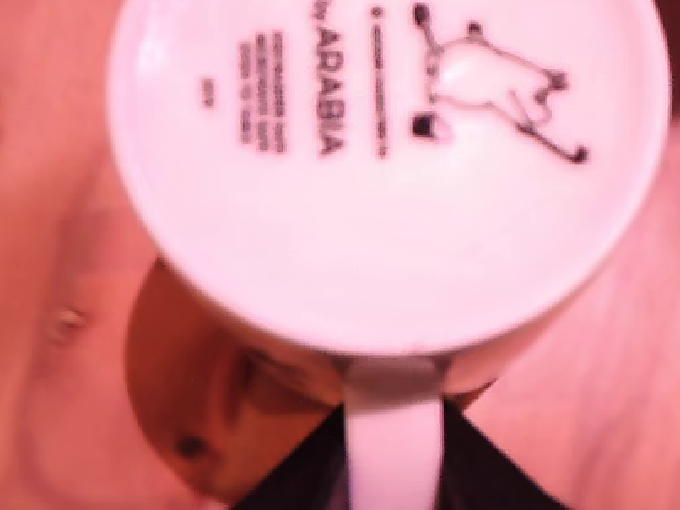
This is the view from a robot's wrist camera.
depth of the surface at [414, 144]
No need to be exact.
10 centimetres.
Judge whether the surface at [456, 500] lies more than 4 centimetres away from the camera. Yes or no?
Yes.
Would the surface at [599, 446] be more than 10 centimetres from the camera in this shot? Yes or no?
Yes.
